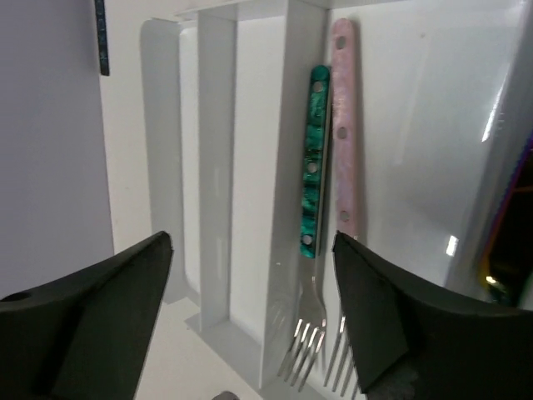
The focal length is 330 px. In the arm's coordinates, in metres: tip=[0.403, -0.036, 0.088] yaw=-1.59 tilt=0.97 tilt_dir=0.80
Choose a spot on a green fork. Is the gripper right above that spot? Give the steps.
Green fork: pixel (315, 158)
Spot straight below the gripper: (335, 212)
Offset right in the image ≈ -0.017 m
Offset up in the image ≈ 0.030 m
Image right, in the arm's axes = (cos(yaw), sin(yaw)) = (cos(-1.59), sin(-1.59)) = (-0.019, -1.000)
Image up, in the arm's axes = (-sin(yaw), cos(yaw)) = (1.000, -0.019)
Move = offset right × image right + offset up × image up = -0.017 × (-0.019, -1.000) + 0.030 × (1.000, -0.019) = (0.030, 0.016) m
Target = tip + move = (0.403, -0.036) + (0.030, 0.016) = (0.433, -0.020) m
Length of the move = √(0.030² + 0.016²) = 0.034 m
Lined up (within 0.02 m)? 0.034 ≥ 0.02, so no
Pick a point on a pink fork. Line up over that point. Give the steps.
Pink fork: pixel (343, 125)
Spot straight below the gripper: (335, 212)
Offset right in the image ≈ 0.001 m
Offset up in the image ≈ 0.050 m
Image right, in the arm's axes = (cos(yaw), sin(yaw)) = (cos(-1.59), sin(-1.59)) = (-0.019, -1.000)
Image up, in the arm's axes = (-sin(yaw), cos(yaw)) = (1.000, -0.019)
Move = offset right × image right + offset up × image up = 0.001 × (-0.019, -1.000) + 0.050 × (1.000, -0.019) = (0.050, -0.002) m
Target = tip + move = (0.403, -0.036) + (0.050, -0.002) = (0.453, -0.038) m
Length of the move = √(0.050² + (-0.002)²) = 0.050 m
Lined up before moving (within 0.02 m)? 0.050 ≥ 0.02, so no
